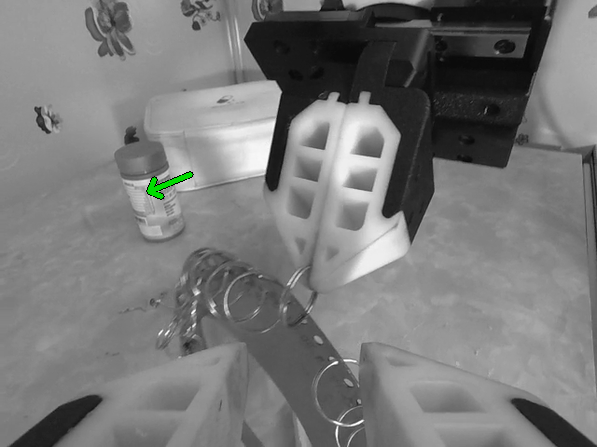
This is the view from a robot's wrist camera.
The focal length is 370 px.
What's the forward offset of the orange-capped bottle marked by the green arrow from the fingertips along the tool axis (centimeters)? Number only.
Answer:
29.2
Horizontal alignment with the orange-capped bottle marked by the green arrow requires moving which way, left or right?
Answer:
left
